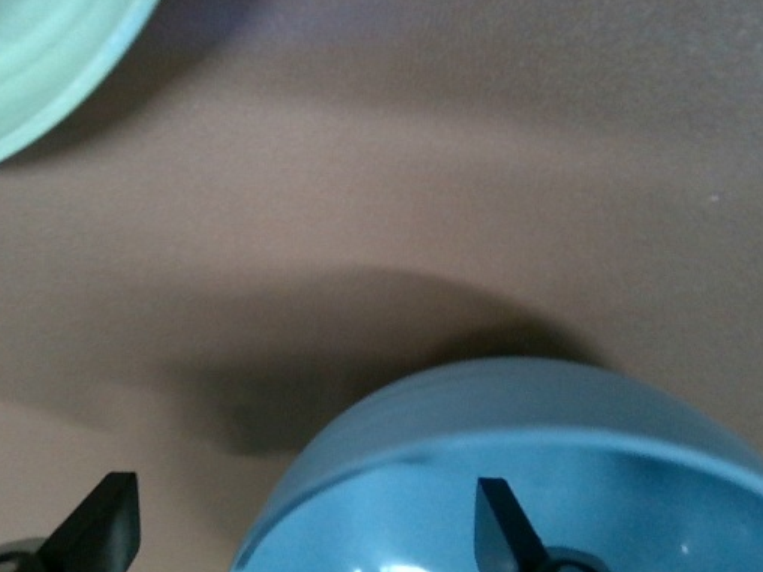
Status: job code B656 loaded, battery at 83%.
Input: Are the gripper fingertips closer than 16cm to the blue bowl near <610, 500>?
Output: Yep
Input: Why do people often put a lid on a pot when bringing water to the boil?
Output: A lid traps heat and steam, so the water boils sooner.
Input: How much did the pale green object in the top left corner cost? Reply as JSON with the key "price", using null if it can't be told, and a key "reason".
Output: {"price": null, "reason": "The photo can't show what the object cost."}
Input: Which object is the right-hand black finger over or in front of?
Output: The blue bowl
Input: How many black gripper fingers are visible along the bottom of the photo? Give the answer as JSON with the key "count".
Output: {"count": 2}
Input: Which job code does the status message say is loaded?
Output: The loaded job code is B656.
